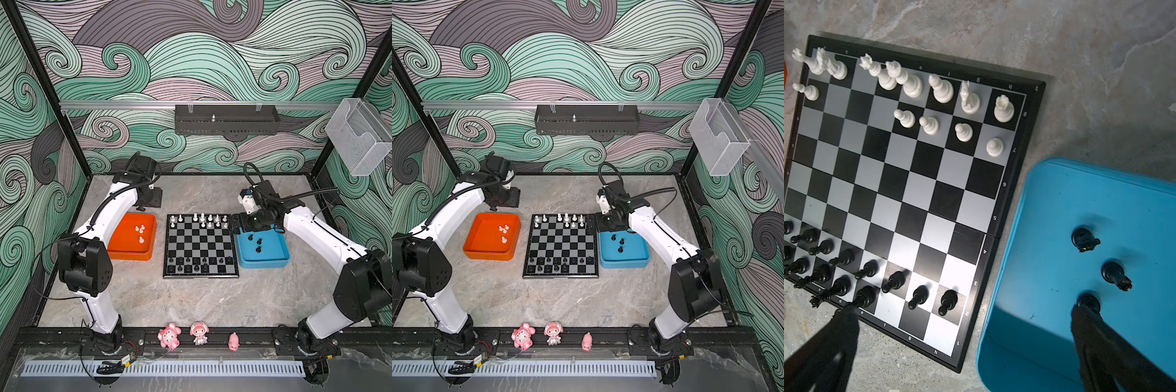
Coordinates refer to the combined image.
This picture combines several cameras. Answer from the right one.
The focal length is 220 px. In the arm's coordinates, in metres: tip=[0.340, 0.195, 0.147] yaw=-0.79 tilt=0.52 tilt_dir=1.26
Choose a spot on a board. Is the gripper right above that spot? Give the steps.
Board: pixel (899, 189)
Where the gripper would land: (993, 247)
Error right in the image: about -0.101 m
Error up in the image: about 0.052 m
Image right, in the arm's axes = (cos(yaw), sin(yaw)) = (cos(-0.79), sin(-0.79)) = (0.704, -0.710)
Image up, in the arm's axes = (-sin(yaw), cos(yaw)) = (0.710, 0.704)
Move = error right * image right + error up * image up = -0.101 * (0.704, -0.710) + 0.052 * (0.710, 0.704) = (-0.034, 0.108) m
New position = tip + move = (0.340, 0.195) + (-0.034, 0.108) = (0.306, 0.303) m
Distance to move = sqrt((-0.034)^2 + 0.108^2) = 0.113 m
Lined up (within 0.02 m)? 0.113 >= 0.02, so no
